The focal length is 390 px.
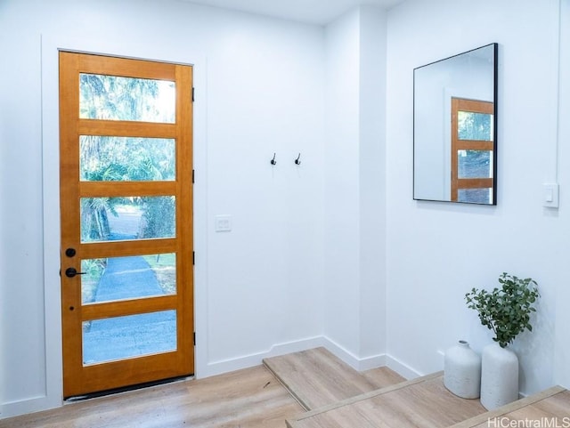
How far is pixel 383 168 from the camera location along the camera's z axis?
10.2ft

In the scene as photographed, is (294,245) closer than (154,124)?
No

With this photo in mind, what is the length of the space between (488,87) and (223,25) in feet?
6.45

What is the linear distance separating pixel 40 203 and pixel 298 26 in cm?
241

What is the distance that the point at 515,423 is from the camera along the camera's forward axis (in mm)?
1645

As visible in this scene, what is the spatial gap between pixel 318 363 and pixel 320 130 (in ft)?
6.47

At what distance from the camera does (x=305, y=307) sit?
11.3 feet

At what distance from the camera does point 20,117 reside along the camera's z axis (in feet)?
8.14

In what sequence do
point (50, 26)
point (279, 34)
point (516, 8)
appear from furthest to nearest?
point (279, 34)
point (50, 26)
point (516, 8)

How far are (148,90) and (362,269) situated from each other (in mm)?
2072

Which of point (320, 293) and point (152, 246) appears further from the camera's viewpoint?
point (320, 293)

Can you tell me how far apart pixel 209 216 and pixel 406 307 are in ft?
5.40

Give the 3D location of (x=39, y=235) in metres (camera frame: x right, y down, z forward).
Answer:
(-1.61, 0.14, 2.56)

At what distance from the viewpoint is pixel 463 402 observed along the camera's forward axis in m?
2.24

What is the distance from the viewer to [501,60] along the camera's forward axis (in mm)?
2195

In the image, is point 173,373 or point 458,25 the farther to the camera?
point 173,373

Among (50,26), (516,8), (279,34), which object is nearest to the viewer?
(516,8)

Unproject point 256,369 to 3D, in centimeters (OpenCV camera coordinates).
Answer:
(-23, 126, 315)

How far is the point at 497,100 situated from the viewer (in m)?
2.21

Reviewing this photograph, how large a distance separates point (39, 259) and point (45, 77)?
118 cm

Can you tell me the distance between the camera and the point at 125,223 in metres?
2.79

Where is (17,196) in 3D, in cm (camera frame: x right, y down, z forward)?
(-171, -11, 250)

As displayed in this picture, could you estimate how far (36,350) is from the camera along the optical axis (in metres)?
2.56
